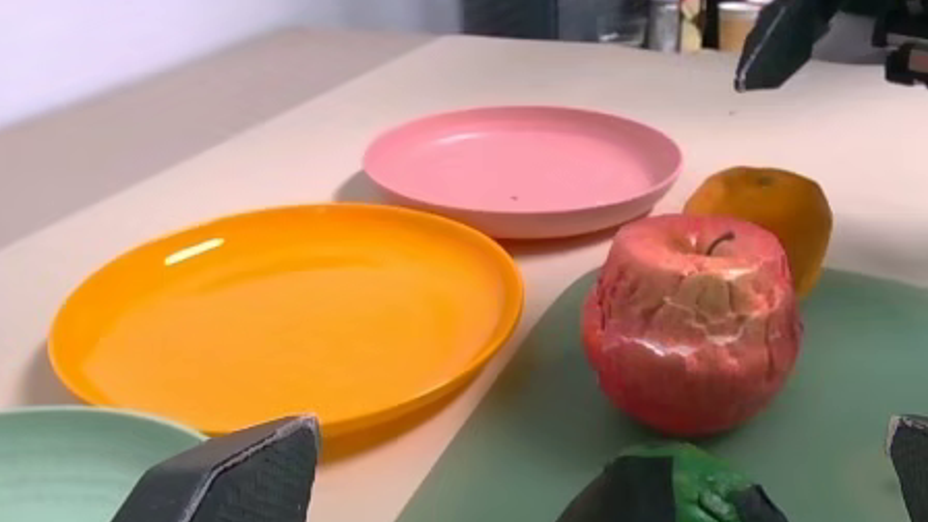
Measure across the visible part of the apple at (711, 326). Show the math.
Physical size ≈ 7.4 cm
Endpoints: (583, 326), (800, 326)
Size in pixels = 800 - 583 = 217 px
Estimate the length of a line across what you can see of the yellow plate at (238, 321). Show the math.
Physical size ≈ 19.2 cm
Endpoints: (54, 321), (516, 321)
Size in pixels = 516 - 54 = 462 px
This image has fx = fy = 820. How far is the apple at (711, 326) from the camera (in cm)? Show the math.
Depth = focal length * physical size / size in pixels = 820 * 7.4 / 217 = 28.0 cm
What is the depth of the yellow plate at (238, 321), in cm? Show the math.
Depth = focal length * physical size / size in pixels = 820 * 19.2 / 462 = 34.1 cm
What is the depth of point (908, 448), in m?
0.096
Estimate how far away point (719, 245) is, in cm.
27.2
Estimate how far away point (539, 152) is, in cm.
54.2
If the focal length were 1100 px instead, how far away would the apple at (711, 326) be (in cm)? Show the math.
Depth = focal length * physical size / size in pixels = 1100 * 7.4 / 217 = 37.5 cm
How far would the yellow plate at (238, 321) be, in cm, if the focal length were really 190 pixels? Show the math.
Depth = focal length * physical size / size in pixels = 190 * 19.2 / 462 = 7.9 cm
